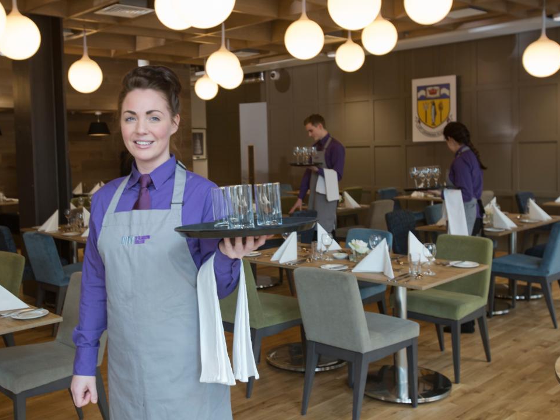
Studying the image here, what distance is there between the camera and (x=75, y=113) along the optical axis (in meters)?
12.1

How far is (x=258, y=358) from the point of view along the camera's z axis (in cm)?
468

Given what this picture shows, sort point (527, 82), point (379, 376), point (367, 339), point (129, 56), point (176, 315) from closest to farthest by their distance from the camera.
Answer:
point (176, 315)
point (367, 339)
point (379, 376)
point (527, 82)
point (129, 56)

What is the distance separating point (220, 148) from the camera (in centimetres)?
1448

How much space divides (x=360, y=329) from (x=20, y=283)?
2246mm

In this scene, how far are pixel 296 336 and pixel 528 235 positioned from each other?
449cm

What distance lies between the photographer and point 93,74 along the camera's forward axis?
6916 mm

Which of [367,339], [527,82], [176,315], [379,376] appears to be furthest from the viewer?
[527,82]

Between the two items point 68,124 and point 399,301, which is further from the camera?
point 68,124

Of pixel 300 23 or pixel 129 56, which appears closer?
pixel 300 23

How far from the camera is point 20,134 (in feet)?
24.2

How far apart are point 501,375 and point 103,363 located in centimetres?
293

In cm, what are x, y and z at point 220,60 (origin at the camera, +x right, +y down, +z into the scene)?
(-59, -147, 655)

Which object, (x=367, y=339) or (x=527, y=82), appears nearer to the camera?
(x=367, y=339)

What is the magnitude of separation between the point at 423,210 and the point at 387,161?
122 centimetres

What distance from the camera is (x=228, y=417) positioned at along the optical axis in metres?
2.04

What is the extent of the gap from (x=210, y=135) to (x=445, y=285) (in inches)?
408

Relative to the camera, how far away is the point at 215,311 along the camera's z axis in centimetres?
186

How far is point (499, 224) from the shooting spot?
21.0ft

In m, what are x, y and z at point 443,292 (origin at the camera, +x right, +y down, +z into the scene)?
(1.19, 0.60, 4.84)

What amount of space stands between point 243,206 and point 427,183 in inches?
259

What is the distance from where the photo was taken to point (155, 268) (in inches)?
74.5

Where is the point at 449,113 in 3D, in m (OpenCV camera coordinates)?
(2.52, -1.43, 9.88)
